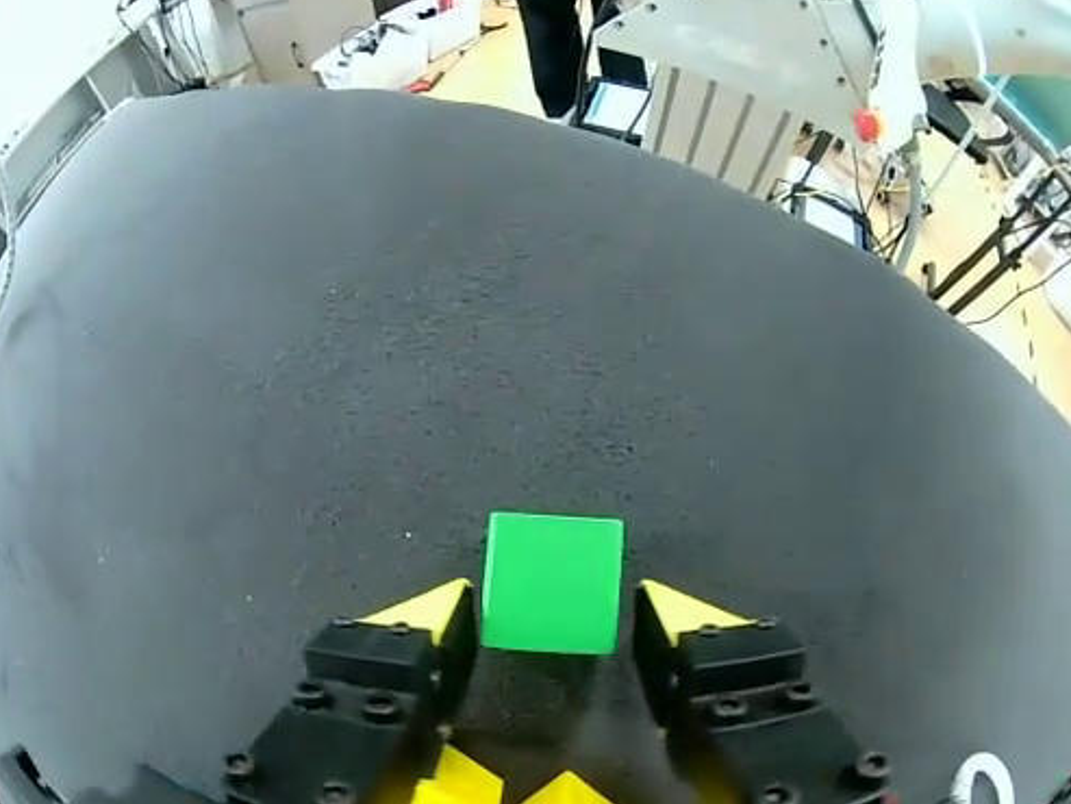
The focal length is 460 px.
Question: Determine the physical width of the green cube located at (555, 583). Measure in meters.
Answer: 0.030

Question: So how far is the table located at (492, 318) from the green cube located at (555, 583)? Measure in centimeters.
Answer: 9.1

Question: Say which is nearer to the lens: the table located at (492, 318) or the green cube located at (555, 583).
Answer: green cube

